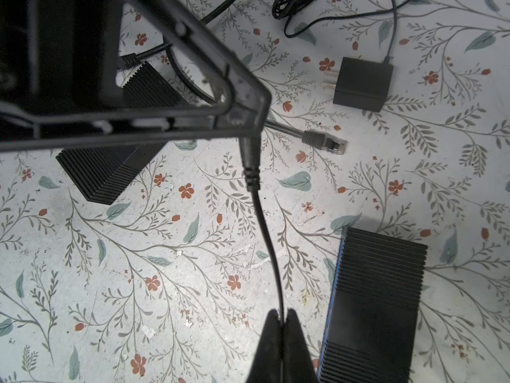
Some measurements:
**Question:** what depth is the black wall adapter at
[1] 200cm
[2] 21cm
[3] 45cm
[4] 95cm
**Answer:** 2

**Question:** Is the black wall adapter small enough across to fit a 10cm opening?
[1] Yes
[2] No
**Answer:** 1

